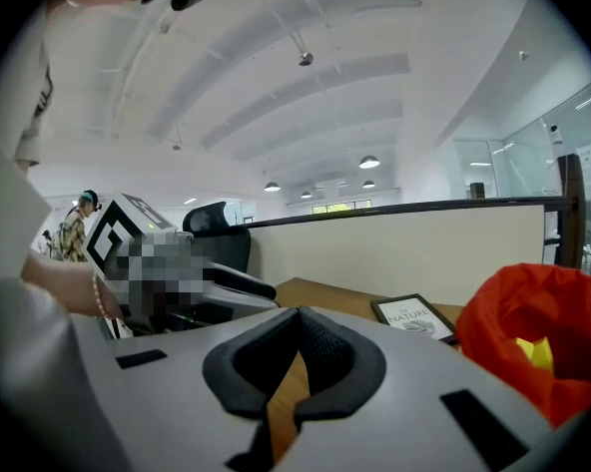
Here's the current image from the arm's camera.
**Need the closer of the surface at column 223, row 167 and the surface at column 286, row 103 to the camera.**
surface at column 286, row 103

**Can you tell how far the surface at column 267, row 268 is from the camera? [m] Digits only.**
0.77

**From where this photo was taken, how far away is the surface at column 161, row 260? [m] Digits only.**
0.10

**Say the depth of the surface at column 247, row 104. [m] Digits only.**
2.64

**Does the surface at column 364, row 127 fall at a range of less than 4.9 m from the camera?**
yes

**Depth of the surface at column 184, row 166 from the viewer? [m] Digits only.**
3.57

